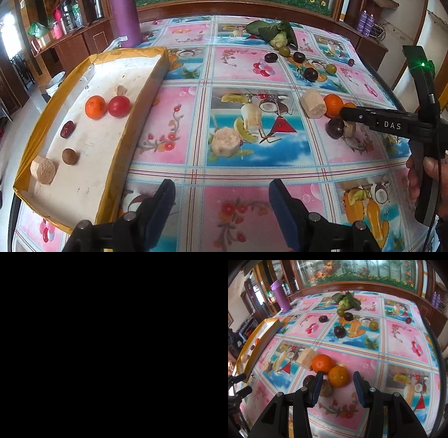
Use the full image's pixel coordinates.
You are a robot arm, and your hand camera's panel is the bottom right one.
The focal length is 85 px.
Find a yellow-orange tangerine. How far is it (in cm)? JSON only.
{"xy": [339, 376], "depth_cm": 11.2}
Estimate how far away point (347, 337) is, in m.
0.19
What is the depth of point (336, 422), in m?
0.09
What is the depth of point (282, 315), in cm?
37.9
